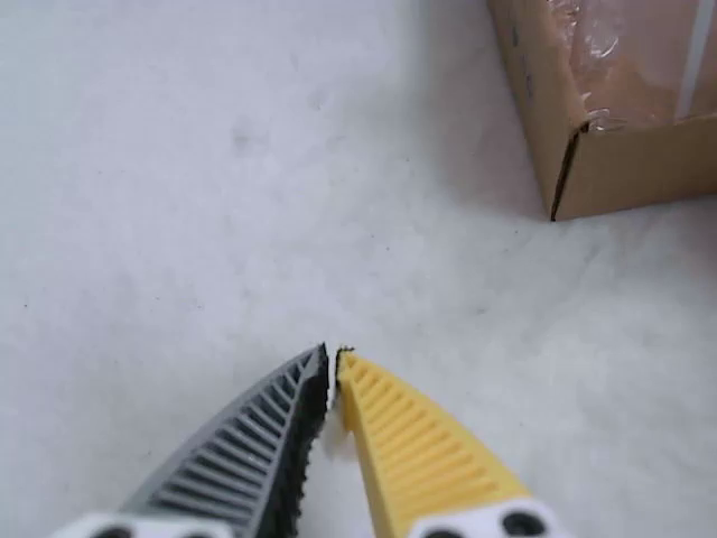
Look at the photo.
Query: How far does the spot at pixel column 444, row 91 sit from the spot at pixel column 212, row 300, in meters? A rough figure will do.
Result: 0.12 meters
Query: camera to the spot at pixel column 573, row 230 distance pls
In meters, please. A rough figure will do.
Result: 0.17 meters
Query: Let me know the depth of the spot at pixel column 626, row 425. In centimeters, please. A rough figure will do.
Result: 14 centimeters
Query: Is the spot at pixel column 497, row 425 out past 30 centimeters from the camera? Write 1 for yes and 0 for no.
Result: 0
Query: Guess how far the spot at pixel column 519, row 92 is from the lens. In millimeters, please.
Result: 186 millimeters
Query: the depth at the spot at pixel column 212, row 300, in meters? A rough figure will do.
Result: 0.19 meters
